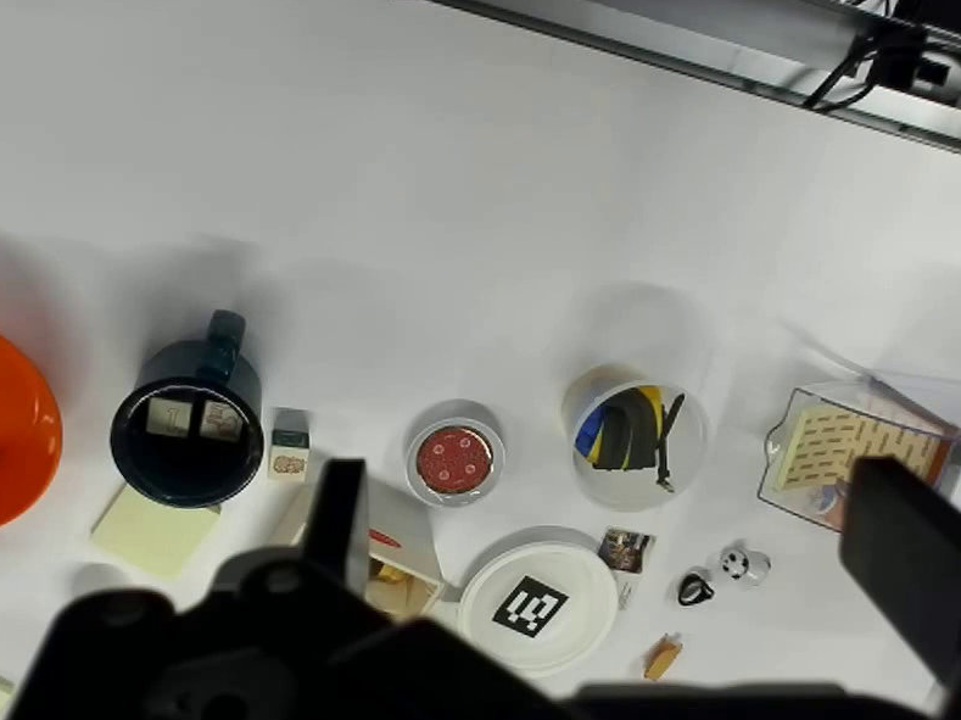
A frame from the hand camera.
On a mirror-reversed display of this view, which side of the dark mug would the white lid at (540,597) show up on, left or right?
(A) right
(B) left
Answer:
(B)
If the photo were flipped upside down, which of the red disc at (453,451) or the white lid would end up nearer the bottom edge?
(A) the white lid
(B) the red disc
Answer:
(B)
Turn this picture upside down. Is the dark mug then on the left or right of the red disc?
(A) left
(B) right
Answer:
(B)
